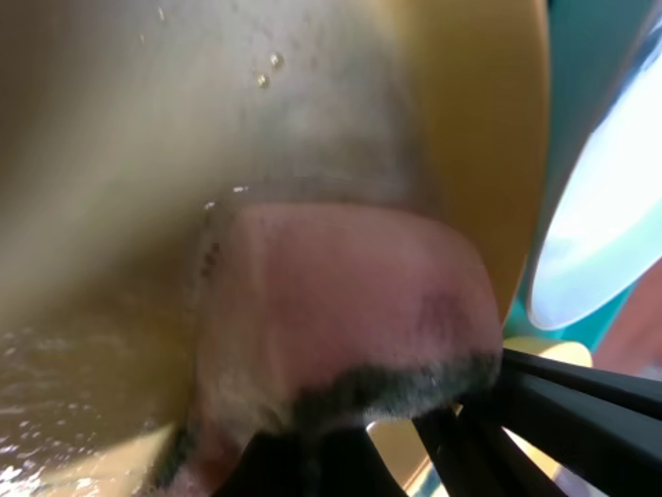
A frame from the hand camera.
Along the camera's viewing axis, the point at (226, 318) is 72 millimeters out.
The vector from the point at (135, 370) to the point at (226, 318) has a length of 18 millimeters.
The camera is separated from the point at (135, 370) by 72 millimeters.
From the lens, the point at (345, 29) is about 66 millimeters away.
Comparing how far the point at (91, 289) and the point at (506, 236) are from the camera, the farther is the point at (506, 236).
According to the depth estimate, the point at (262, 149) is 67 millimeters from the camera.
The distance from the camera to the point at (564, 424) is 81 millimeters.
